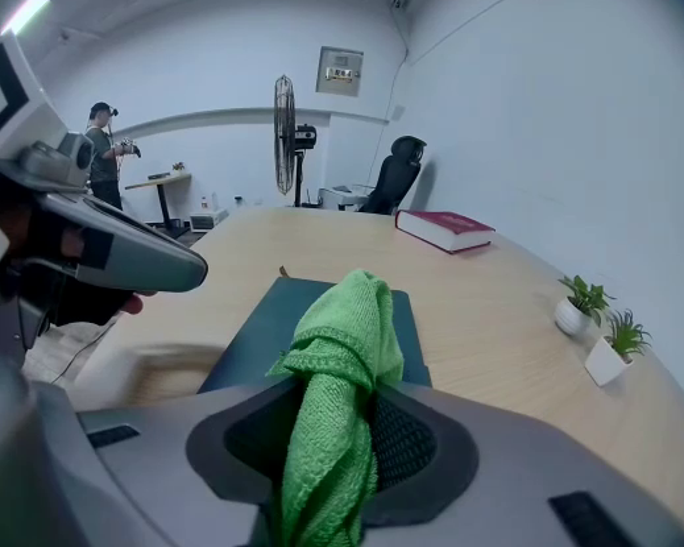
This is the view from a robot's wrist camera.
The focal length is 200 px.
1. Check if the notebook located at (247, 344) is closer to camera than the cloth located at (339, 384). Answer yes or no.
No.
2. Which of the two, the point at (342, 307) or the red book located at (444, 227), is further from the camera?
The red book located at (444, 227).
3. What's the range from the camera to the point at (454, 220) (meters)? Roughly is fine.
Around 0.51 meters.
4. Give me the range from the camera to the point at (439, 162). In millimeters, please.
Around 1277 millimeters.
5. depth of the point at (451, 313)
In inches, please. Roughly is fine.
Around 9 inches.
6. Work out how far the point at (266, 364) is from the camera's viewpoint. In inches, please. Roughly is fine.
Around 5 inches.
